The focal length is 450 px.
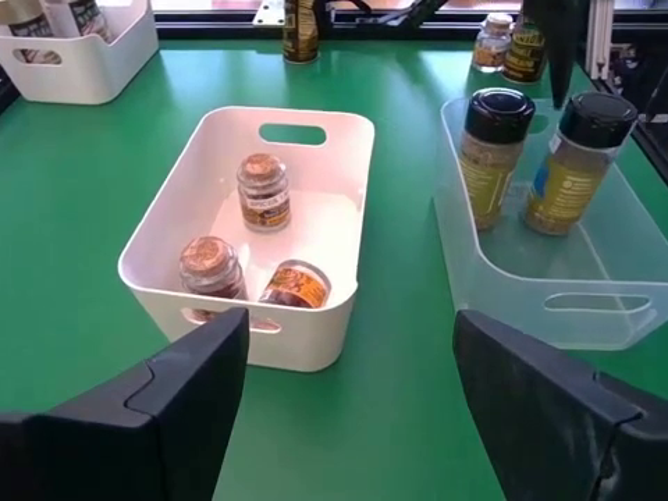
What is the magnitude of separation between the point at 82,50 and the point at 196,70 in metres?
0.15

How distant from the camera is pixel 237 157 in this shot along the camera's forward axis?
0.39 metres

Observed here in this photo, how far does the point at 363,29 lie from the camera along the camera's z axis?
654mm

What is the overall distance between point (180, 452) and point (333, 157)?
34.1 cm

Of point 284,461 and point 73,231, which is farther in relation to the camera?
point 73,231

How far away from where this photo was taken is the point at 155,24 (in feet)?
2.00

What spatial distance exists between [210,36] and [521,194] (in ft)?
1.65

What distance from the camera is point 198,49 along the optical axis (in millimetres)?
635

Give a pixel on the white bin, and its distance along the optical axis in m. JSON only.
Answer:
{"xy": [274, 334], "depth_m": 0.256}

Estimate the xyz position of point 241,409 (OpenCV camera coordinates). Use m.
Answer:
(-0.059, 0.100, 0.279)

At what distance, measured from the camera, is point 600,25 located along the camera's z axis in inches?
23.20

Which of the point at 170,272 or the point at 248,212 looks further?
the point at 248,212

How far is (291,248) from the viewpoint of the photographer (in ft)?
1.21

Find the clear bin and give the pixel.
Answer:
(579,298)

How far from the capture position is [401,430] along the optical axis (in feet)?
0.90

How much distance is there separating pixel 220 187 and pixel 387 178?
0.16m

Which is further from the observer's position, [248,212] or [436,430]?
[248,212]

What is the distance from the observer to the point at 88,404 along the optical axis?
0.06 meters

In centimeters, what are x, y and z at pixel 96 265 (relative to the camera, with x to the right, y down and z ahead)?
(-19.5, 1.2, 35.7)
